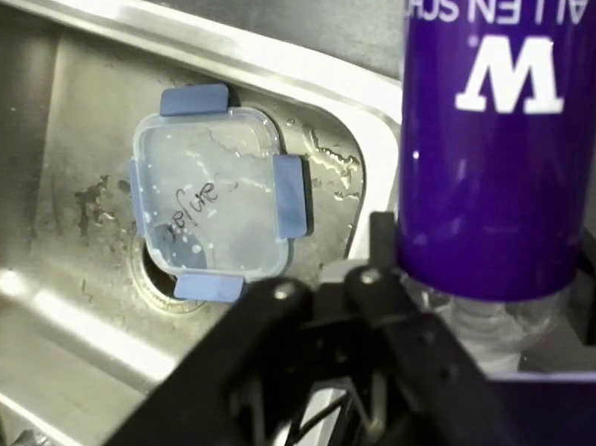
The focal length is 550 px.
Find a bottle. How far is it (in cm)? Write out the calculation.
Position in the image: (505, 158)
Edge pixels: (400, 140), (595, 146)
Apparent span = √((595 − 400)² + (146 − 140)²) = 195 px
Actual span ≈ 4.6 cm
Distance = focal length × actual span ÷ apparent span = 550 × 4.6 ÷ 195 = 13.0 cm
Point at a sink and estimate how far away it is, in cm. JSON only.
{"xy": [232, 45], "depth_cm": 37.1}
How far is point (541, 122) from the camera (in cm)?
11.9
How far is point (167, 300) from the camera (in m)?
0.601
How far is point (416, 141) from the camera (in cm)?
13.3
